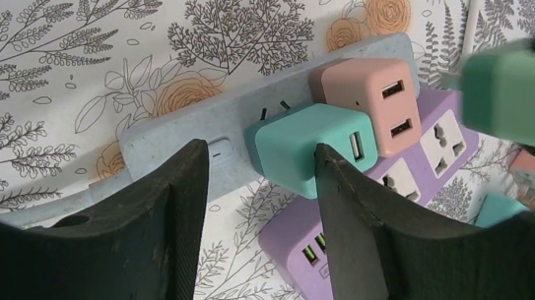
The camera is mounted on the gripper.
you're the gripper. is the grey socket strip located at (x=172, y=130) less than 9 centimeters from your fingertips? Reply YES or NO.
YES.
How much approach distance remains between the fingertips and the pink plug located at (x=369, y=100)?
Approximately 2.3 centimeters.
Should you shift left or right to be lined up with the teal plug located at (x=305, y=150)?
Right.
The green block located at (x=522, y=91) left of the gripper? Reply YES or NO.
NO.
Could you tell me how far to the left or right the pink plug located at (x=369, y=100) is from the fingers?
Right by 4.5 centimeters.
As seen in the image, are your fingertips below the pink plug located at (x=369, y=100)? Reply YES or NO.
YES.
